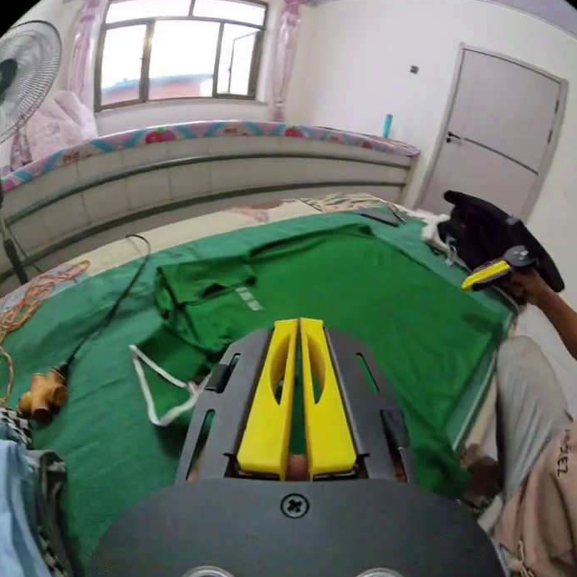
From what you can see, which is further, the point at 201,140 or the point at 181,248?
the point at 201,140

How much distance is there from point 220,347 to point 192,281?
25.1 centimetres

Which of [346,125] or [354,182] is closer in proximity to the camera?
[354,182]

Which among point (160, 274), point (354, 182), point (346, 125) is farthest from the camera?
point (346, 125)

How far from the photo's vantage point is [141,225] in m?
1.24

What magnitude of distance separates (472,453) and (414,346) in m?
0.26

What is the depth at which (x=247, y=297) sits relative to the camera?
54.1cm

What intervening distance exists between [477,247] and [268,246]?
2.583 feet

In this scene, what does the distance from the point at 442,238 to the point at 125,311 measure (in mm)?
1169

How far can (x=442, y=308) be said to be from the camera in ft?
1.90

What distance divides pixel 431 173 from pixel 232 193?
7.587ft

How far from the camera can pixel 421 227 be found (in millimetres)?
1079

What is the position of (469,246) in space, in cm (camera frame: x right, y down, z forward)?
(70.6, -19.5, 75.9)

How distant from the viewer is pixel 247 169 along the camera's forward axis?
1474mm

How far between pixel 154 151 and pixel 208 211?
518 millimetres

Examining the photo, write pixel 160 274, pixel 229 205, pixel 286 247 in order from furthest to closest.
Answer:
pixel 229 205
pixel 286 247
pixel 160 274

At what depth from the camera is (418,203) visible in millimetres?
2568

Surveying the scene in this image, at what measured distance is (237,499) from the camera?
40 mm

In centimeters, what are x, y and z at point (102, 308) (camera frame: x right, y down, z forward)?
(-44.8, 3.1, 46.5)

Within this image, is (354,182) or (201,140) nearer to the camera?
(201,140)

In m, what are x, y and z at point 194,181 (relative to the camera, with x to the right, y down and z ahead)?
(-0.569, -0.657, 1.312)

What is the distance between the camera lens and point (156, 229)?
0.84m

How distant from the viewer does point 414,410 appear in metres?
0.34
